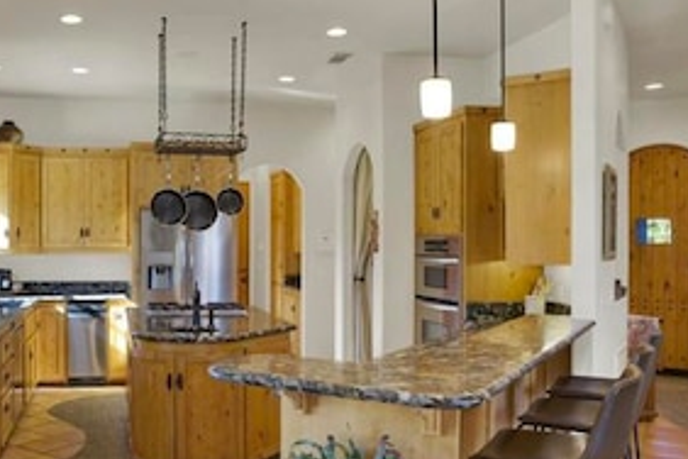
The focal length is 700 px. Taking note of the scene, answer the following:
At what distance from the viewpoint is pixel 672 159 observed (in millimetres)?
7832

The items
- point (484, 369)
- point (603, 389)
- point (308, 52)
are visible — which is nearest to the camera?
point (484, 369)

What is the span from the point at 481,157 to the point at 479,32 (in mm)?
888

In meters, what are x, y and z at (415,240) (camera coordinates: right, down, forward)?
(0.51, 0.09, 5.61)

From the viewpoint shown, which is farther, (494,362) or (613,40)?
(613,40)

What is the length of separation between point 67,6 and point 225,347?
7.83ft

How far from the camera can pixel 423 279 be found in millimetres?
5518

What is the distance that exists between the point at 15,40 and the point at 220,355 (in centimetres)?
292

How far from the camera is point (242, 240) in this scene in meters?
7.65

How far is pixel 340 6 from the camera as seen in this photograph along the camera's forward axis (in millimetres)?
4612

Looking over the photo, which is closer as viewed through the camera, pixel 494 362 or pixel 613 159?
pixel 494 362

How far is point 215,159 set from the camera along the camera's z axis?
6819mm

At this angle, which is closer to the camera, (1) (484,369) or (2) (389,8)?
(1) (484,369)

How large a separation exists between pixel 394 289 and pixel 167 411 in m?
2.37

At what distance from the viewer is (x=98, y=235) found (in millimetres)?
6395

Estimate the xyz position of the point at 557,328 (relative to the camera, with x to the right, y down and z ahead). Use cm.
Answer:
(102, 50, 375)

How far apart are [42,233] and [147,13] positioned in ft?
8.98

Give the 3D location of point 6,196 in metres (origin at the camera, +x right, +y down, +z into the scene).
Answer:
(-3.13, -0.31, 6.05)

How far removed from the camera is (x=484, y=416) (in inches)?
105

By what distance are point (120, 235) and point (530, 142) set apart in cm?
379

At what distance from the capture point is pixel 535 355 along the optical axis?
2763mm

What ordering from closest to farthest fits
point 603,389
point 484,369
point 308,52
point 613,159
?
point 484,369
point 603,389
point 613,159
point 308,52

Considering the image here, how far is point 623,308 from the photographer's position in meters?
4.89
